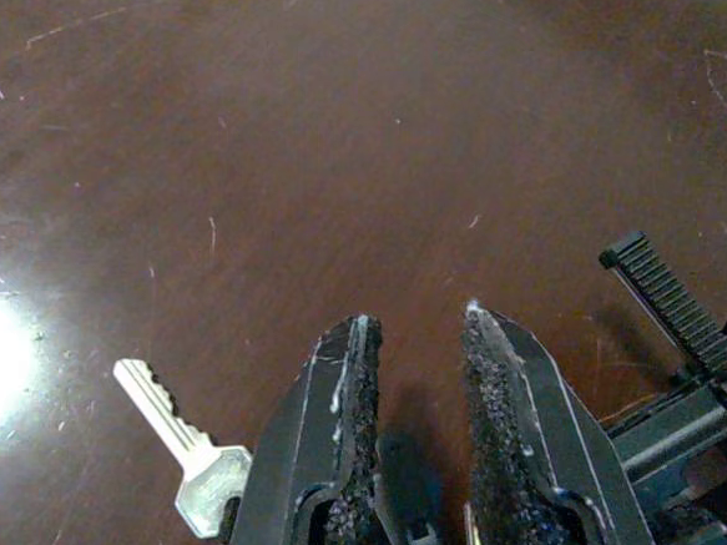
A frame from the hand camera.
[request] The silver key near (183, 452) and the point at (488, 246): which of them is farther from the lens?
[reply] The point at (488, 246), by depth.
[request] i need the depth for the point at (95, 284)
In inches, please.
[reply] It's 5.9 inches away.
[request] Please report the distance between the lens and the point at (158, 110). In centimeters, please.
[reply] About 17.6 centimeters from the camera.
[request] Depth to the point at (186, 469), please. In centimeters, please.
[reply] It's 13.5 centimeters away.
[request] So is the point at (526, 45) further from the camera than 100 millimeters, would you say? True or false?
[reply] True
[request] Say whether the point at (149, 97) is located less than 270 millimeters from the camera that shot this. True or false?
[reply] True
